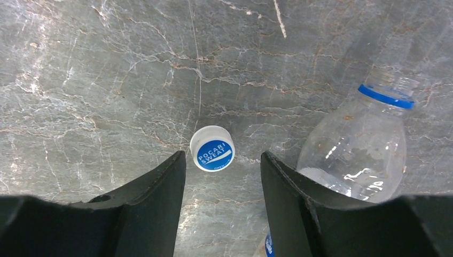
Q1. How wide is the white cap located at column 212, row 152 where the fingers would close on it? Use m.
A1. 0.028m.

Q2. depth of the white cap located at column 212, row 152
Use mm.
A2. 154mm.

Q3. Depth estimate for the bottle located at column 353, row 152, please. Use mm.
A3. 145mm.

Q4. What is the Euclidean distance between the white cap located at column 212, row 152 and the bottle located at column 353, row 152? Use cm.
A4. 9.0cm.

